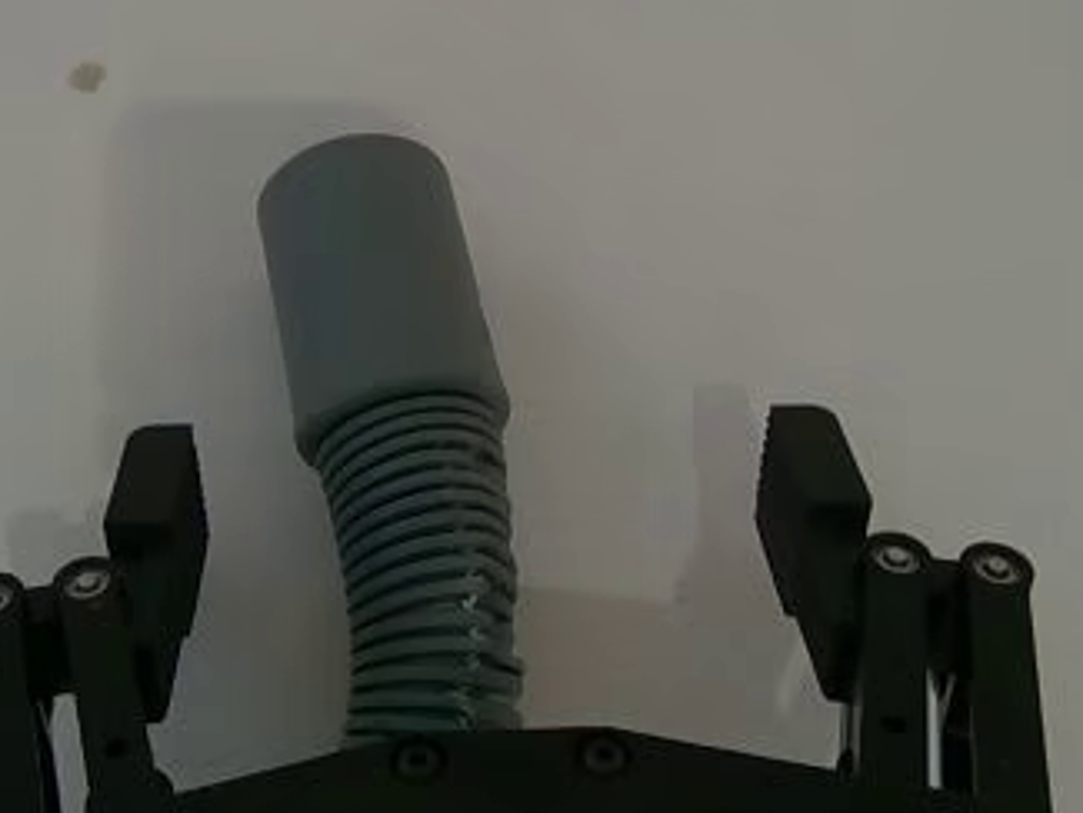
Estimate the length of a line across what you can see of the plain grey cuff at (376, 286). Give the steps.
Real span ~ 2.5 cm
Endpoints: (276, 307), (471, 267)
Span in the image = sqrt((471 - 276)**2 + (307 - 267)**2) = 199 px
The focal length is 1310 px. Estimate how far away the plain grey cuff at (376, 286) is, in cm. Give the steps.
Distance = focal length * real span / span in the image = 1310 * 2.5 / 199 = 16.5 cm
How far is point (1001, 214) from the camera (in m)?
0.198
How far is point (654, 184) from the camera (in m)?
0.198
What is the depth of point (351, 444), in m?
0.148
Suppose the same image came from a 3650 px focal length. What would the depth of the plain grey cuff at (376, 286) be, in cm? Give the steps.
Distance = focal length * real span / span in the image = 3650 * 2.5 / 199 = 45.9 cm
